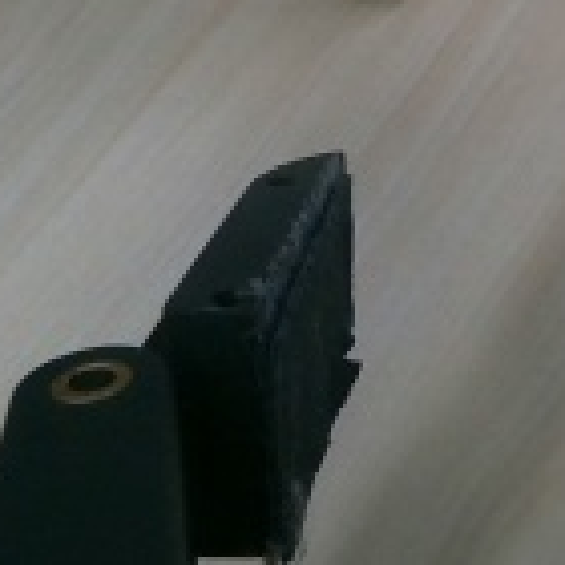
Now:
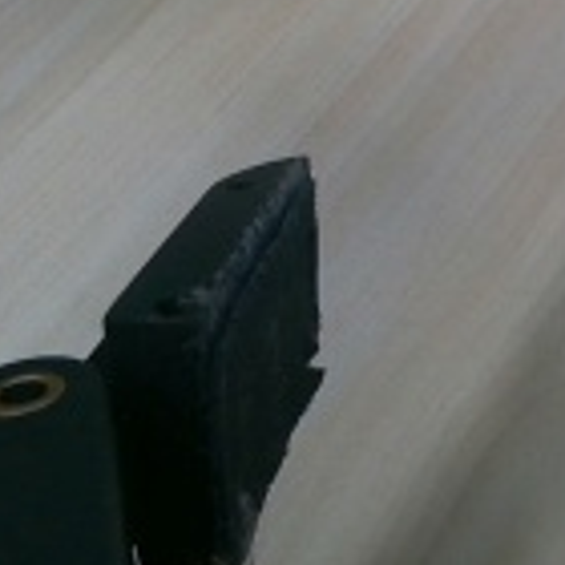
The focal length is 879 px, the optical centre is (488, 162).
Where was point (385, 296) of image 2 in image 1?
[400, 377]
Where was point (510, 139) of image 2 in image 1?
[521, 208]
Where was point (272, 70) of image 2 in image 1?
[283, 143]
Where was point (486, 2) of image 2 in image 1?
[495, 61]
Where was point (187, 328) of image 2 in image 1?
on the gripper
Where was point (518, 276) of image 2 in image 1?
[531, 352]
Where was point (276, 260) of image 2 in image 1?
on the gripper
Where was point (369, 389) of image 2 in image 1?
[387, 472]
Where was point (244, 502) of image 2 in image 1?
on the gripper
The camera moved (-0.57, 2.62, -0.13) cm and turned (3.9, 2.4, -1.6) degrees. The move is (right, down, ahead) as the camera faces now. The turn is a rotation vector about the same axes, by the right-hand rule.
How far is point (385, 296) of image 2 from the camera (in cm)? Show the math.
In image 1: (400, 377)
Lens distortion: small
Without the rotation = (400, 377) rotated by (-3.9, -2.4, 1.6) degrees = (354, 440)
Disparity in y = 440 - 296 = 144 px
Pixels from centre = 440 - 162 = 278 px
Depth = (focal length * move down - pixels from centre * move ahead) / disparity = (879 * 2.62 - 278 * (-0.13)) / 144 = (2302.98 - (-36.14)) / 144 = 2339.12 / 144 = 16.2 cm
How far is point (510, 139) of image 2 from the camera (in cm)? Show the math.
In image 1: (521, 208)
Lens distortion: small
Without the rotation = (521, 208) rotated by (-3.9, -2.4, 1.6) degrees = (482, 269)
Disparity in y = 269 - 139 = 130 px
Pixels from centre = 269 - 162 = 107 px
Depth = (focal length * move down - pixels from centre * move ahead) / disparity = (879 * 2.62 - 107 * (-0.13)) / 130 = (2302.98 - (-13.91)) / 130 = 2316.89 / 130 = 17.8 cm
